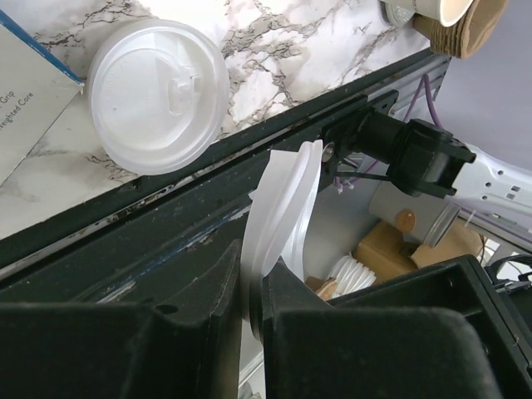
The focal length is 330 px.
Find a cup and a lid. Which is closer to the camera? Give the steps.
Cup: pixel (450, 16), depth ≈ 25.1 cm
Lid: pixel (158, 86), depth ≈ 20.7 cm
Depths: 20.7 < 25.1
Closer: lid
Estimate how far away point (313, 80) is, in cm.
35.0
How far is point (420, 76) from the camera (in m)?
0.571
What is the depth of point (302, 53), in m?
0.315
